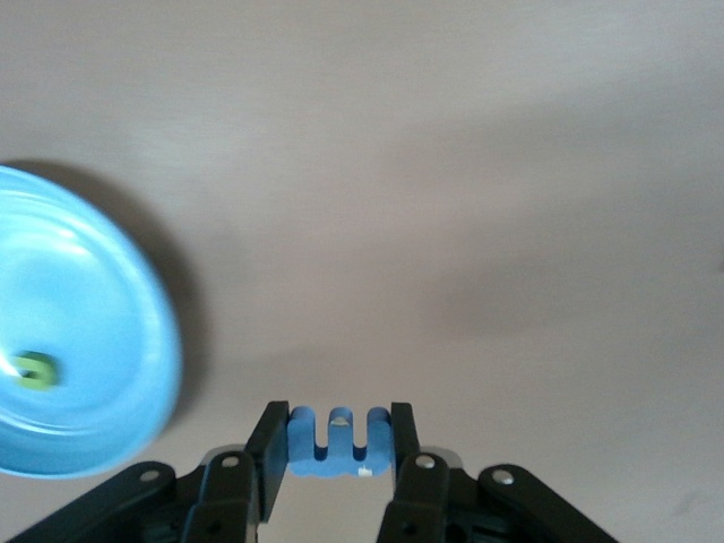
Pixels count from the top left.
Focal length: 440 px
Q: Need depth of the point at (23, 138) from the camera. Measure in m. Roughly is fine. Answer in a sentence.
A: That's 0.25 m.
Q: Need depth of the blue letter @ (337, 445) from the camera. Measure in m. Roughly is fine. Answer in a sentence.
A: That's 0.15 m.
Q: Need depth of the point at (332, 345) from the camera. Measure in m. Roughly is fine. Answer in a sentence.
A: That's 0.27 m.
